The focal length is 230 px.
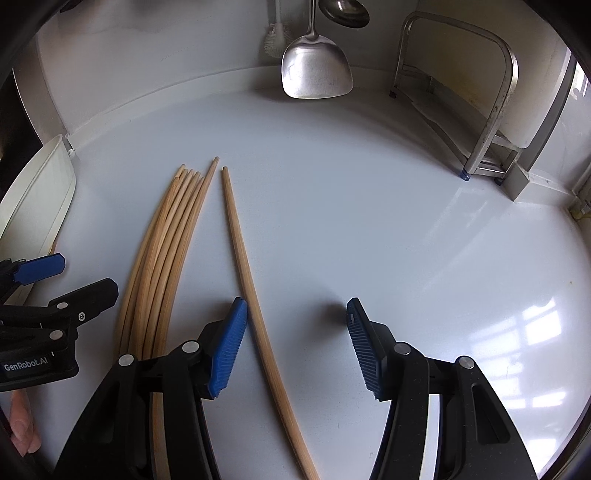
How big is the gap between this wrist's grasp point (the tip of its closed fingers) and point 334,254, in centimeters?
4.4

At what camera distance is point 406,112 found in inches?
10.24

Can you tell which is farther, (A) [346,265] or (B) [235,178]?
(B) [235,178]

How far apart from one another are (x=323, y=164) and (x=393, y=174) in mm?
64

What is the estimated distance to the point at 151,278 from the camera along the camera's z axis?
0.13m

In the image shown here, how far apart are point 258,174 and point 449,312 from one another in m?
0.18

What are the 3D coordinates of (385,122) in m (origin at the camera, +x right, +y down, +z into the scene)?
(0.111, -0.162, 0.236)

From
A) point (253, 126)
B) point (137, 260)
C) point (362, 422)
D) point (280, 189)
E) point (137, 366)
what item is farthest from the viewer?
point (253, 126)

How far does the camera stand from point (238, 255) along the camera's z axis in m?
0.14

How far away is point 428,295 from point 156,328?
0.562ft

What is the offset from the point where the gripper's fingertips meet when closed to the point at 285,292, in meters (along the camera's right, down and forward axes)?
(-0.008, -0.013, 0.002)

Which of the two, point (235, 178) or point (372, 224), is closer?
point (372, 224)

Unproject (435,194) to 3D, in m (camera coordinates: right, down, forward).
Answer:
(0.125, -0.051, 0.173)

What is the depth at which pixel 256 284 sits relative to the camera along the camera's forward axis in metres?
0.13

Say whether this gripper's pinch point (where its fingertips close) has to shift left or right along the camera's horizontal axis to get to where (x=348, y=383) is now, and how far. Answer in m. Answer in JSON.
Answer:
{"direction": "right", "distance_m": 0.026}

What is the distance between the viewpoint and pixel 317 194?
170 mm

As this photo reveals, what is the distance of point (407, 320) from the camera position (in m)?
0.12

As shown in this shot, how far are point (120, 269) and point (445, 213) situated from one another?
0.27 m

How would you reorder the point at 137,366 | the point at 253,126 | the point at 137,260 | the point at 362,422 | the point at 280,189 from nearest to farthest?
the point at 137,366, the point at 362,422, the point at 137,260, the point at 280,189, the point at 253,126

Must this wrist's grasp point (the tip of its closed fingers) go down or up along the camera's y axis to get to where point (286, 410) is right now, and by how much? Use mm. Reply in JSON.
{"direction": "down", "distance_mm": 45}

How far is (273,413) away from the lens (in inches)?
3.79

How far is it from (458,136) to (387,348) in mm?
263

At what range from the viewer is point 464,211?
0.16 meters

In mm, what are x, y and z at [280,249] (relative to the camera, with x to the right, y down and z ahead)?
(-10, -1, 145)

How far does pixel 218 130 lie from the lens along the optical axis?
22.5 cm

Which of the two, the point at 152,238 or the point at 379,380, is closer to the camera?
the point at 379,380

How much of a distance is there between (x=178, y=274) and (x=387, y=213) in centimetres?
15.3
